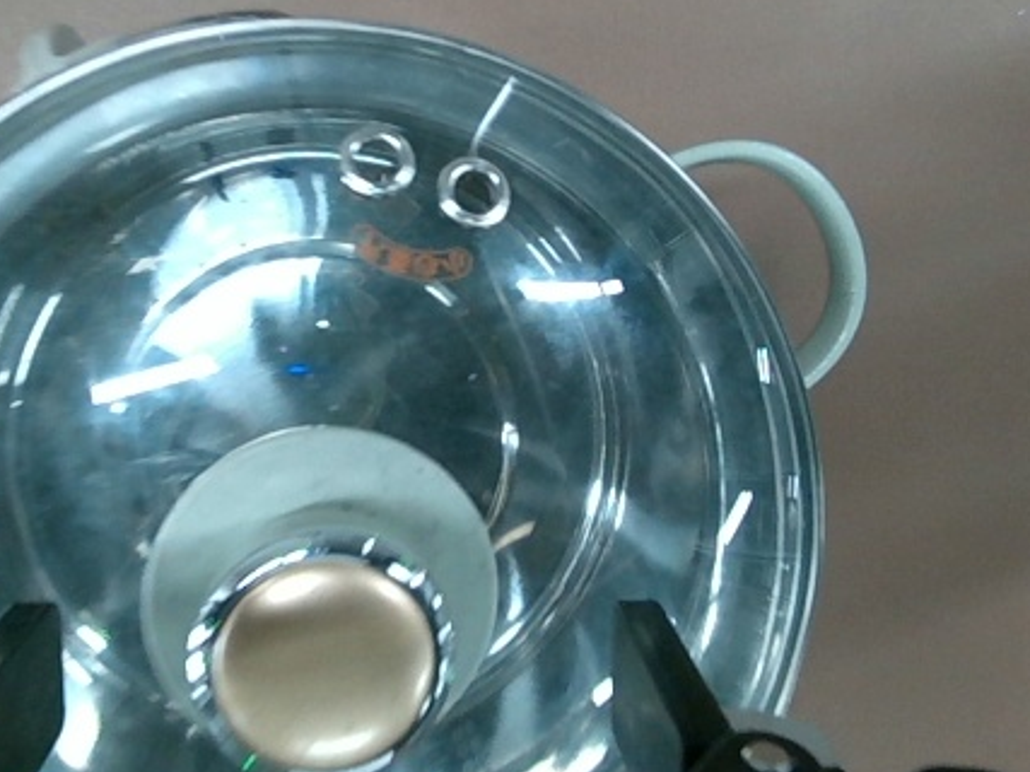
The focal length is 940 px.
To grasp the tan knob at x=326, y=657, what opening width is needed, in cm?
It's about 3.9 cm across.
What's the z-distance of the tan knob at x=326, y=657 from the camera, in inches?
Close to 6.3 in.
